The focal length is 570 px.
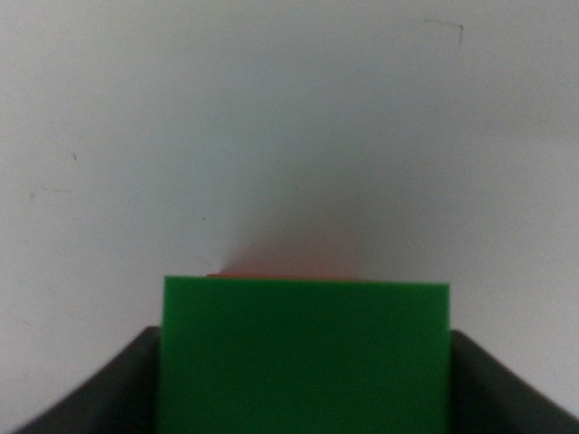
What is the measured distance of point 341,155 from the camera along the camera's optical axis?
20.5cm

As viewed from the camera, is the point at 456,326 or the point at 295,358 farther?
the point at 456,326

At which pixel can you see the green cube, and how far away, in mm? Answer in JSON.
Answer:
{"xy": [306, 357], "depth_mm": 97}

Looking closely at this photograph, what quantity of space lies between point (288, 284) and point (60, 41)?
150 mm

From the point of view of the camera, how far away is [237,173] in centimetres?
20.0

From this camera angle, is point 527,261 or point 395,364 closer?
point 395,364

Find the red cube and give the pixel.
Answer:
[258,276]

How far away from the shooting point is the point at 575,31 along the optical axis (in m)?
0.220

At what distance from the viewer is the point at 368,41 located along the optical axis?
8.35 inches

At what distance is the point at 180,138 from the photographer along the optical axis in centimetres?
20.0

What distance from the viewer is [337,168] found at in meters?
0.204

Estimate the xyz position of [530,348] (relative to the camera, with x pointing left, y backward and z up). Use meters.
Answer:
(-0.082, -0.202, -0.045)

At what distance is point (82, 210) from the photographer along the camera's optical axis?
0.636ft

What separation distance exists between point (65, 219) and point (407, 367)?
0.136 m

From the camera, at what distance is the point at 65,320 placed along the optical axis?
189 mm

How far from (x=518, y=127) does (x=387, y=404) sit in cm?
14.6

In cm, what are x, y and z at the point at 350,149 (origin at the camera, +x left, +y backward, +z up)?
(-2.2, -20.6, 2.4)

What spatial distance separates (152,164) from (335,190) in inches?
2.55
